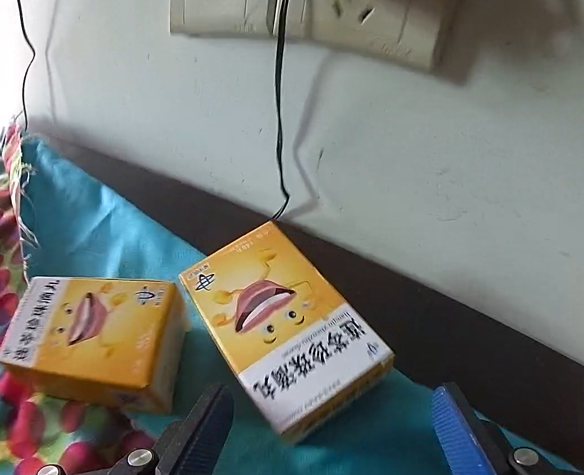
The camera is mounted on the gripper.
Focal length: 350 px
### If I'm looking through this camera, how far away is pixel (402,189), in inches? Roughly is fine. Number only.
7

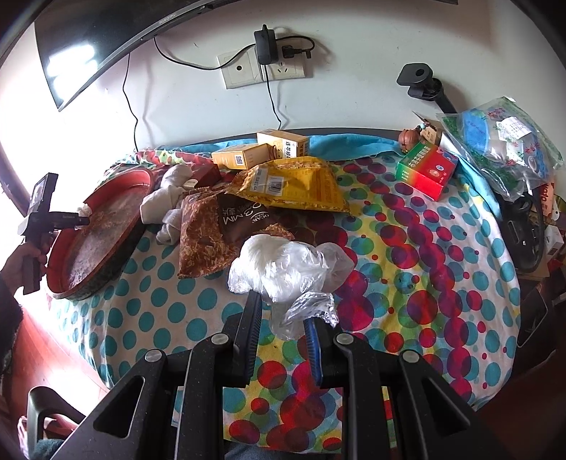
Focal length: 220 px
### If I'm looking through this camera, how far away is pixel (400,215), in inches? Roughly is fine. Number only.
10

